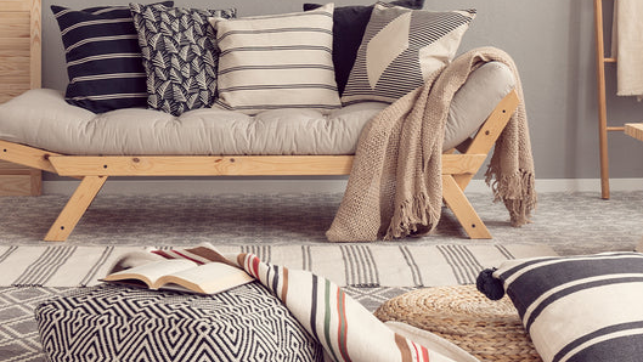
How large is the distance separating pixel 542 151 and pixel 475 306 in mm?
2808

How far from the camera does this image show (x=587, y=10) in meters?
5.17

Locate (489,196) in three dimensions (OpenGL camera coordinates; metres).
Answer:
(0.80, -0.07, -5.13)

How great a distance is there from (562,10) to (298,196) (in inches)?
60.9

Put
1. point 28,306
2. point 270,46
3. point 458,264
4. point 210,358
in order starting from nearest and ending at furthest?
point 210,358 → point 28,306 → point 458,264 → point 270,46

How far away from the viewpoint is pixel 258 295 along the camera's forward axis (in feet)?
7.57

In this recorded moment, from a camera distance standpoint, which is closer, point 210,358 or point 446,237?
point 210,358

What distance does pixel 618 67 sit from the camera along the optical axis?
5049 millimetres

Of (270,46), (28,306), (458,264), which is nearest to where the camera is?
(28,306)

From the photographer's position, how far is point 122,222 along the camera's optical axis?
4.49 m

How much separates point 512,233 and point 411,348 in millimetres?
2095

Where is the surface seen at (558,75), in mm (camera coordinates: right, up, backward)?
(1140, 507, -5193)

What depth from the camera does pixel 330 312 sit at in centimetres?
231

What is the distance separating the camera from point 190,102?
14.4ft

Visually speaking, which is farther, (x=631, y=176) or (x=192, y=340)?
(x=631, y=176)

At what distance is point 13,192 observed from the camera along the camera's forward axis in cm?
511

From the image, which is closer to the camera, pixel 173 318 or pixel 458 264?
pixel 173 318

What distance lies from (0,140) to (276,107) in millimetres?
1124

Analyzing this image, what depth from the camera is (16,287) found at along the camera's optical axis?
3278 mm

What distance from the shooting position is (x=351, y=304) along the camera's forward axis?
7.77ft

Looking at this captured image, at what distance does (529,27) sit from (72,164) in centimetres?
234

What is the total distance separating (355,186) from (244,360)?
198 cm

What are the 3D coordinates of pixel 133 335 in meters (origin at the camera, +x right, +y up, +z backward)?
(-0.38, -0.31, -2.16)
